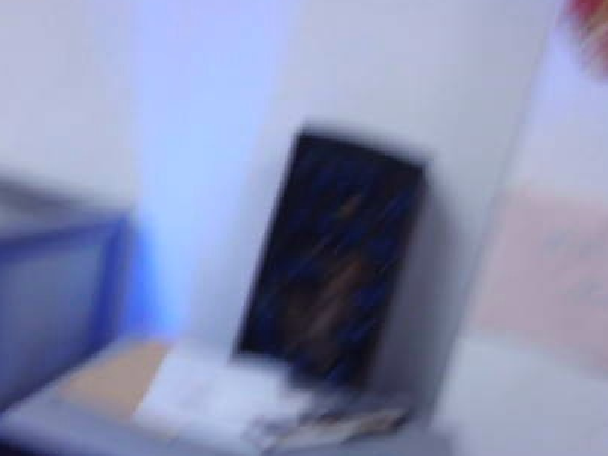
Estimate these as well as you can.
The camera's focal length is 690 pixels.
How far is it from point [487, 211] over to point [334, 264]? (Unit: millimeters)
about 253 millimeters
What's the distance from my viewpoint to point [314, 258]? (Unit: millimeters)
about 1083 millimeters
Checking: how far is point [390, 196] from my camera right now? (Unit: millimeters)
about 1057 millimeters
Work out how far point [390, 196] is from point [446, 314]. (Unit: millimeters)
about 224 millimeters
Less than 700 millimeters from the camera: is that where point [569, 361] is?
nope
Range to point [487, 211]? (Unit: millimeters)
about 1083 millimeters
